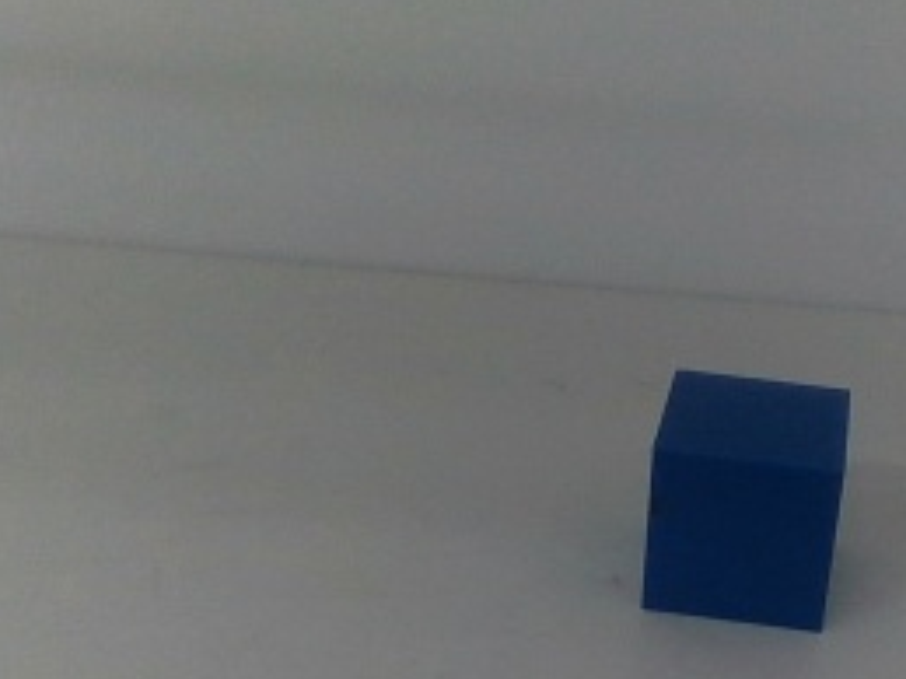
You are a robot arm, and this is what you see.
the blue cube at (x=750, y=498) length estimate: 72 mm
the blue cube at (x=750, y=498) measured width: 51 mm
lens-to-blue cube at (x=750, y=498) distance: 421 mm
